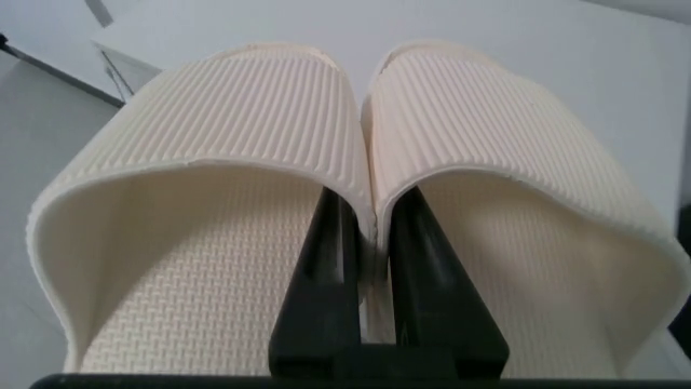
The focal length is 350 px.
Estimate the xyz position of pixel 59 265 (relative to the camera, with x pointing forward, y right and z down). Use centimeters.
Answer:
(15.0, -12.0, 3.0)

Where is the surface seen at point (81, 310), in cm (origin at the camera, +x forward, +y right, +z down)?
(15.8, -11.8, 5.2)

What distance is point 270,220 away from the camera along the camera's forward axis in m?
0.193

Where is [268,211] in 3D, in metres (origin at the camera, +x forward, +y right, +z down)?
(0.195, -0.041, 0.009)

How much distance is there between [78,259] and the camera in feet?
0.513

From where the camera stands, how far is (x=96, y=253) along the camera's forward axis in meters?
0.165

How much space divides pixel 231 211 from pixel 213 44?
321 millimetres

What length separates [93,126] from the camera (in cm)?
141.6

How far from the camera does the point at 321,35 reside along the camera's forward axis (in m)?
0.436

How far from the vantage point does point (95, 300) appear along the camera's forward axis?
160mm

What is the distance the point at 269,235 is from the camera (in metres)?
0.190

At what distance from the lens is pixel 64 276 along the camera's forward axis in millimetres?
153

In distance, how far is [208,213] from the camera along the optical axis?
195 mm
